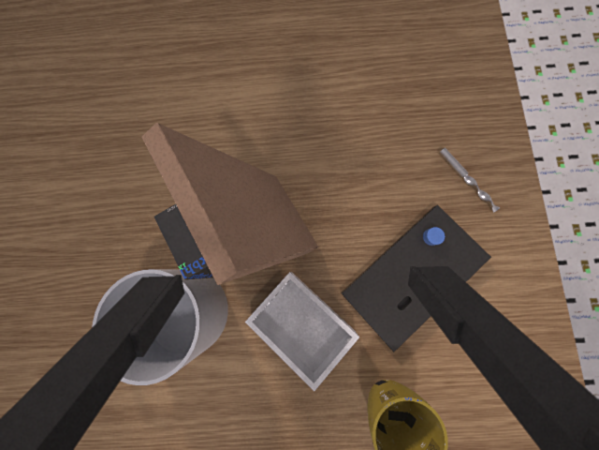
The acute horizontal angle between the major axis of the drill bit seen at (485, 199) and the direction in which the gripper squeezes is 55°.
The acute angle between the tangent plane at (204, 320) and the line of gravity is 0°.
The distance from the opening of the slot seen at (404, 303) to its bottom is 0.7 cm.
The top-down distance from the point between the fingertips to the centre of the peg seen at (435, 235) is 14.2 cm.
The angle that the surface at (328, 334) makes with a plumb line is 90°.
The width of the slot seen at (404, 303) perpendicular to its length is 0.8 cm.
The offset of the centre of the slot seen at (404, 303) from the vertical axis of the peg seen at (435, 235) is 7.7 cm.
